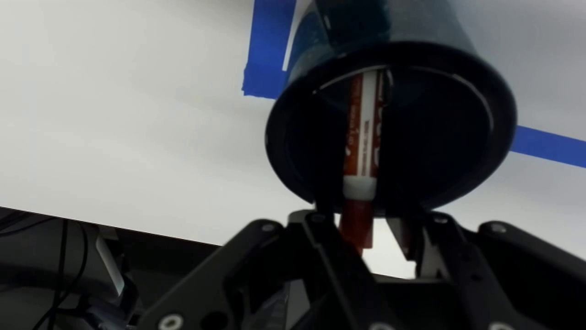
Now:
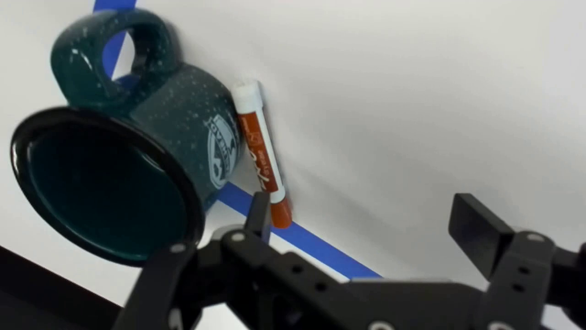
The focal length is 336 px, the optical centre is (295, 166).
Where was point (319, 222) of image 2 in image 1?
[559, 118]
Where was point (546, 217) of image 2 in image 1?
out of view
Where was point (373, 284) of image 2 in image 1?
on the gripper
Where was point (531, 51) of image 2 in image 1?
out of view
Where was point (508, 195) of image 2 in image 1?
out of view
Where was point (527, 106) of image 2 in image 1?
out of view
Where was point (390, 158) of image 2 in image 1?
out of view
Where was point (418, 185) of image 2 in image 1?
out of view
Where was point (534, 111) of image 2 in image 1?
out of view
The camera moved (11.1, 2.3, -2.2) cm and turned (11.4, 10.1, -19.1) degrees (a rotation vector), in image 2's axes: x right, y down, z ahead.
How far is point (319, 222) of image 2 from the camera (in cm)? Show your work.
Match in image 1: (559, 118)
Lens distortion: small
Corrected for the turn = (559, 118) rotated by (-11.4, -10.1, 19.1) degrees = (468, 257)
Shift in x = 468 - 319 = 149 px
Pixels from centre = 468 - 295 = 173 px
Depth = (focal length * move right - pixels from centre * move ahead) / shift = (336 * 11.1 - 173 * (-2.2)) / 149 = (3729.6 - (-380.6)) / 149 = 4110.2 / 149 = 27.6 cm
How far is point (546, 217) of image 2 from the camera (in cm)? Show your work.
Match in image 1: out of view, so can't triangulate
Estimated depth ~ 23.8 cm
